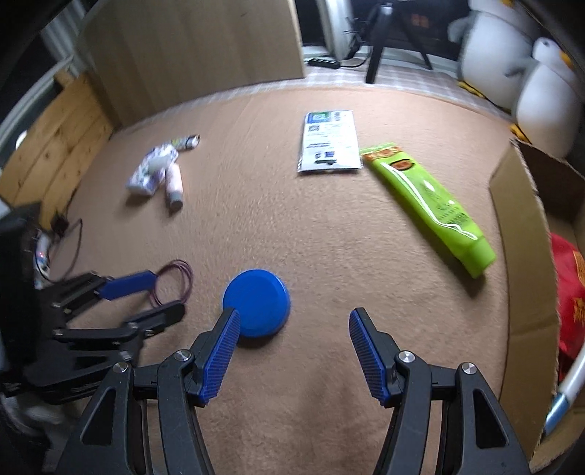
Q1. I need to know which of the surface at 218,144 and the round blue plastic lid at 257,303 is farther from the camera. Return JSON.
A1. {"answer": "surface at 218,144"}

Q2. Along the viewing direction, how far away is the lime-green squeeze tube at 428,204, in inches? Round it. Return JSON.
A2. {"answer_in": 6}

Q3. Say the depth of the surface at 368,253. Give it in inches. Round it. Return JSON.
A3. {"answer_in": 6}

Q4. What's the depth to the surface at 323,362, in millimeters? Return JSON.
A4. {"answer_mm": 141}

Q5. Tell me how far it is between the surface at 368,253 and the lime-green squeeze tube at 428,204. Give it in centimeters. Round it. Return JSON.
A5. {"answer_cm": 7}

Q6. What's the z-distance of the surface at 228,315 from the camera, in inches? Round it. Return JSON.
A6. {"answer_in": 4}

